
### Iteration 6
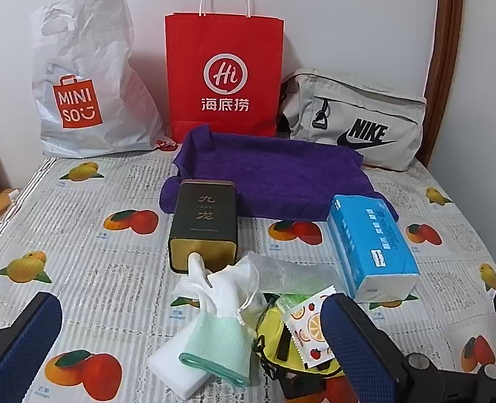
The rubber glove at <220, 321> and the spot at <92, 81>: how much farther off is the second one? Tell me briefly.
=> Roughly 164 mm farther from the camera.
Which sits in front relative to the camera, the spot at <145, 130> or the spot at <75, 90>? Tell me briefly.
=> That's the spot at <75, 90>.
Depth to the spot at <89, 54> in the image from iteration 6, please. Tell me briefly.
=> Roughly 426 mm from the viewpoint.
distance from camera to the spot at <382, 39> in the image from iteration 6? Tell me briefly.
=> Approximately 675 mm.

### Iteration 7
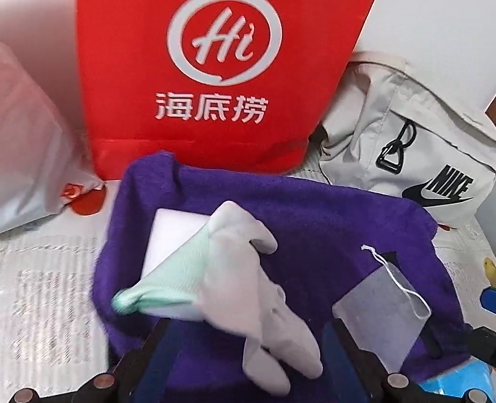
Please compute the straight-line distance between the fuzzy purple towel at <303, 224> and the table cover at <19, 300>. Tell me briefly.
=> About 280 mm apart.
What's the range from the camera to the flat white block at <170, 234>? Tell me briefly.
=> It's about 216 mm away.

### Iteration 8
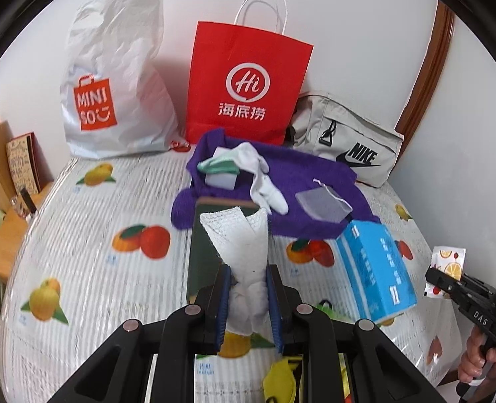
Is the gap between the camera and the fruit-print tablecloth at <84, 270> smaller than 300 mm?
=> yes
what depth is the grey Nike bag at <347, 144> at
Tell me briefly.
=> Looks like 431 mm.
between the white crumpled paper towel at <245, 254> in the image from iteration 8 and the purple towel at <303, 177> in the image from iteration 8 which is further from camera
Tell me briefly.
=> Probably the purple towel.
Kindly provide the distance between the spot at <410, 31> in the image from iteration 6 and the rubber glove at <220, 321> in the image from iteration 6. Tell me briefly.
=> My estimate is 838 mm.
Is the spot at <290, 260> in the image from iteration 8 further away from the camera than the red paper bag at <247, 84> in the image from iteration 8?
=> no
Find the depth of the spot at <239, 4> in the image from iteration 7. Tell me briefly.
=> The camera is 176 mm from the spot at <239, 4> in the image from iteration 7.
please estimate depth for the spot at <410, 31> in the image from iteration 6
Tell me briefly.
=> The camera is 665 mm from the spot at <410, 31> in the image from iteration 6.
